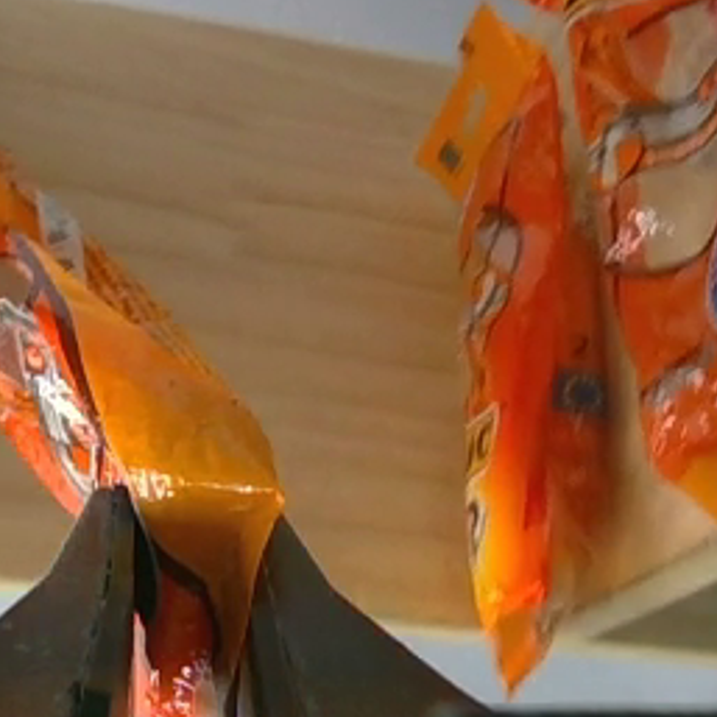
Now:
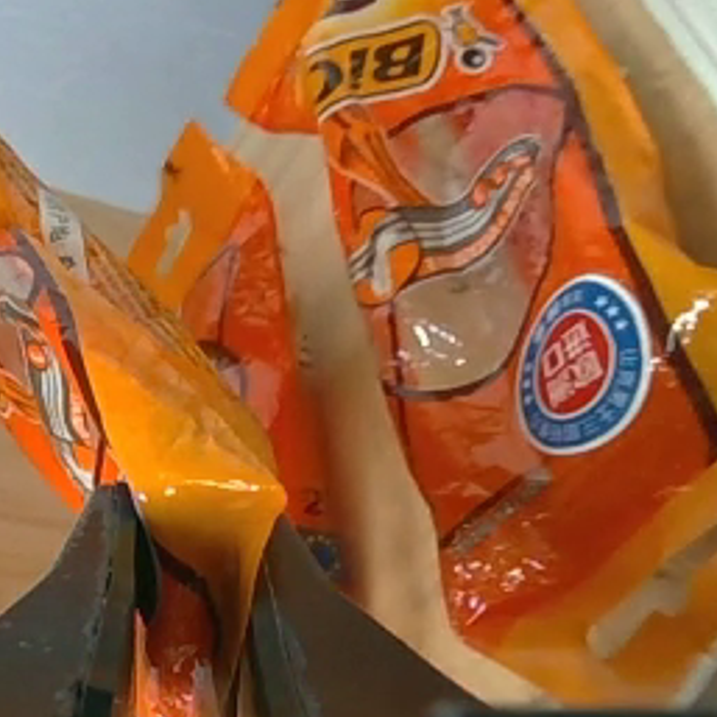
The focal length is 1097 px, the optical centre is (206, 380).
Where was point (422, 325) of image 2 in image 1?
[642, 210]
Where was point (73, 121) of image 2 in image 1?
out of view
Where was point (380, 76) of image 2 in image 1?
out of view
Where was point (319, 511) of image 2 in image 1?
[586, 355]
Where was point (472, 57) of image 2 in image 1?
out of view
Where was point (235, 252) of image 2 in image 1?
[520, 123]
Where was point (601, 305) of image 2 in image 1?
out of view
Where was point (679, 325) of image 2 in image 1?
out of view
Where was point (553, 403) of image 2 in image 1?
out of view
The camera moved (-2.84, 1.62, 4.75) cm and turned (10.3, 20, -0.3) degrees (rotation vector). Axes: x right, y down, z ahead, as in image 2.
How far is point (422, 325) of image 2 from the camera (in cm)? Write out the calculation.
Match in image 1: (642, 210)
Lens distortion: small
Without the rotation = (642, 210) rotated by (-10.3, -20, 0.3) degrees = (235, 416)
Parallax in x = 235 - 422 = -187 px
Pixels from centre = 235 - 206 = 29 px
Depth = (focal length * move right - pixels from centre * move ahead) / parallax = (1097 * (-2.84) - 29 * 4.75) / (-187) = (-3115.48 - 137.75) / (-187) = -3253.23 / (-187) = 17.4 cm
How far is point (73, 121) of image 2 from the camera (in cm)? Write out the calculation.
Match in image 1: out of view, so can't triangulate
Depth ~ 46.7 cm
